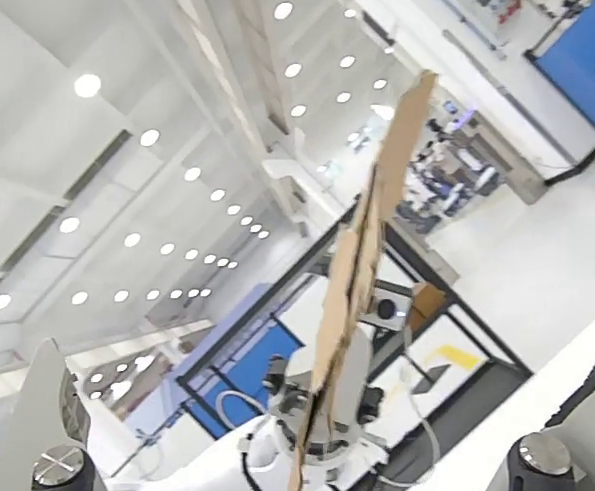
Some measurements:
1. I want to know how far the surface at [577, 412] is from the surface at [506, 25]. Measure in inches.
140.3 in
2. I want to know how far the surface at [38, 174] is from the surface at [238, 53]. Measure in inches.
81.2 in
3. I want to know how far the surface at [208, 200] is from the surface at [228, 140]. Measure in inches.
27.1 in
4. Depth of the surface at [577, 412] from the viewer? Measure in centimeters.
8.2 cm
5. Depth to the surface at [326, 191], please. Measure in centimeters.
523.6 cm
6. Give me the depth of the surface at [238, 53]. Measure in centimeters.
470.3 cm
